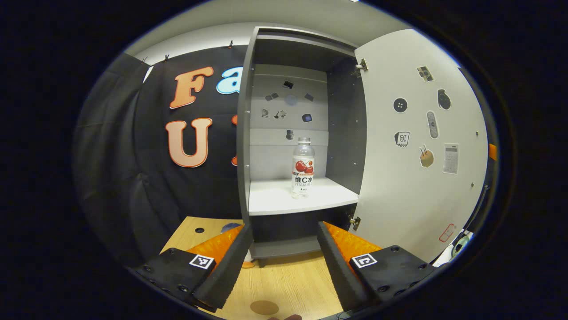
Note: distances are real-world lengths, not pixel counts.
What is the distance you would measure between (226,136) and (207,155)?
0.17m

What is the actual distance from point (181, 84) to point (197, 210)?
3.154 feet

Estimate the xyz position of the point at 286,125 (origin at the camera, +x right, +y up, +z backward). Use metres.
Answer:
(0.019, 0.181, -0.603)

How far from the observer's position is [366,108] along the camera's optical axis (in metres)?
0.35

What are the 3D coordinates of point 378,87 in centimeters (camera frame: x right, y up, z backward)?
(27.7, 24.2, -28.6)

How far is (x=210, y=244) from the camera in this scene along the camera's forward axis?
0.304 feet

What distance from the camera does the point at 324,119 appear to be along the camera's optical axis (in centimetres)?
63.0

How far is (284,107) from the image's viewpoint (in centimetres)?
59.3

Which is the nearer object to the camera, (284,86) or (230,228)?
(230,228)

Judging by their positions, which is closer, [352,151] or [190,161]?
[352,151]

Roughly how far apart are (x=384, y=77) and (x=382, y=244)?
52.8 cm

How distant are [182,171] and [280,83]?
78.5 cm

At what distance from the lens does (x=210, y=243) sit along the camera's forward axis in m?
0.10

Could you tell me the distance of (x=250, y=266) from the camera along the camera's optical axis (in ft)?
1.35

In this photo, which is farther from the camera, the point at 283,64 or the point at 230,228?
the point at 283,64

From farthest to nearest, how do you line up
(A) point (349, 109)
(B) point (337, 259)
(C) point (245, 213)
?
(A) point (349, 109) → (C) point (245, 213) → (B) point (337, 259)

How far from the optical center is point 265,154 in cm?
59.6

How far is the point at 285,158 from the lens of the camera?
61.6 centimetres

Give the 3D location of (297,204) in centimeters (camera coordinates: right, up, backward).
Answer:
(4.0, -13.2, -36.7)

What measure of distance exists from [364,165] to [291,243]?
0.39 m

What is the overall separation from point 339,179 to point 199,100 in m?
0.90

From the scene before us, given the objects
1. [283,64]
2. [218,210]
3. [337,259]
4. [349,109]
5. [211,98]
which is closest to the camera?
[337,259]

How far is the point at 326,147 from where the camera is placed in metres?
0.64
